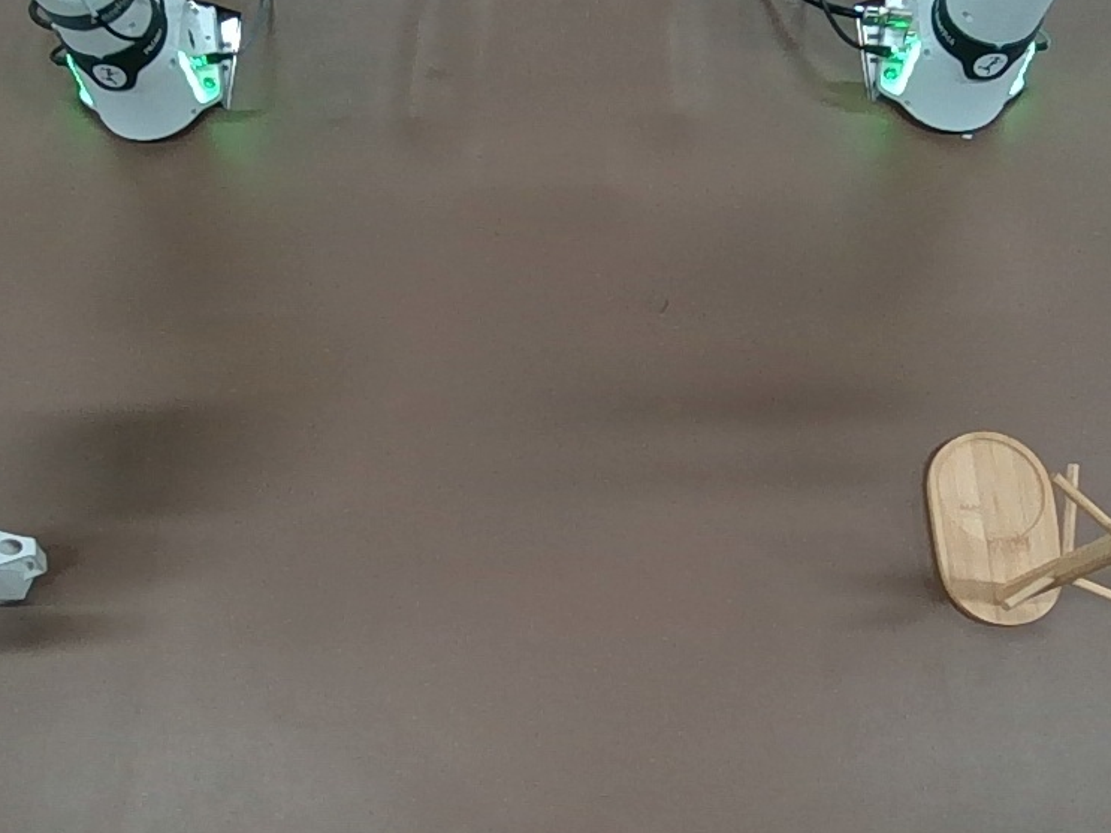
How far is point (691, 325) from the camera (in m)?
1.188
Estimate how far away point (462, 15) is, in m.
1.350
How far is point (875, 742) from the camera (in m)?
1.013
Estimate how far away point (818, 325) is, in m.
1.184
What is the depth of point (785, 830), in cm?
98.9
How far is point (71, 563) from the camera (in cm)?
110.4
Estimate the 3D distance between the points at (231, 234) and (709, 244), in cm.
61.0
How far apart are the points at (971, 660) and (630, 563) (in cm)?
37.7
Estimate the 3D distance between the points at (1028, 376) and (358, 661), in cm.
84.6
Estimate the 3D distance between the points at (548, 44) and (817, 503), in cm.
71.8
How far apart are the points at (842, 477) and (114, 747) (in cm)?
84.8
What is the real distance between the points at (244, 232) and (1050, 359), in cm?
100.5
